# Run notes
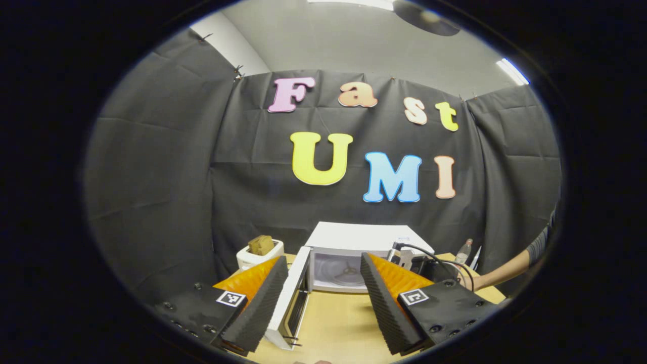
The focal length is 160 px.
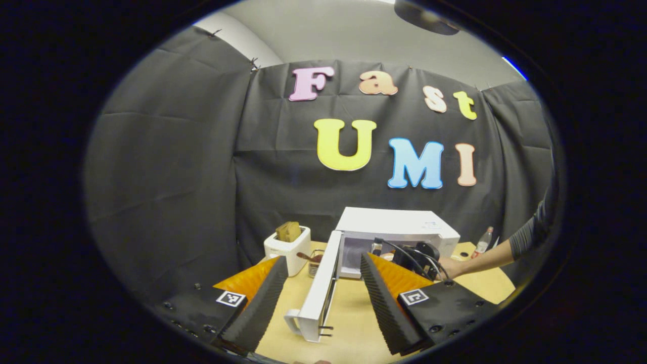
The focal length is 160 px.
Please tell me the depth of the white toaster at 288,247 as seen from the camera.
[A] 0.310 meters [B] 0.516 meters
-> B
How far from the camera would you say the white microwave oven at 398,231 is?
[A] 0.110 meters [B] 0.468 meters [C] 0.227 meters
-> B
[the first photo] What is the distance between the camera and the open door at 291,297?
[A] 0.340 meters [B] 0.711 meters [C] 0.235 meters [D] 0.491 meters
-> C
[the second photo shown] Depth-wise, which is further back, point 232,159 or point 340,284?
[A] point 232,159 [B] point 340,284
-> A
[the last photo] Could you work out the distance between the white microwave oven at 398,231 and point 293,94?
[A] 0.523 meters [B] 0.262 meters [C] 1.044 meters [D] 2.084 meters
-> C
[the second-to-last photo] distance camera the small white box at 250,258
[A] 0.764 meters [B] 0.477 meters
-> B
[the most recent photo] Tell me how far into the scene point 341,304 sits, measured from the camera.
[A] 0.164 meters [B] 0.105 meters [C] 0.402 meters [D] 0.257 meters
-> C
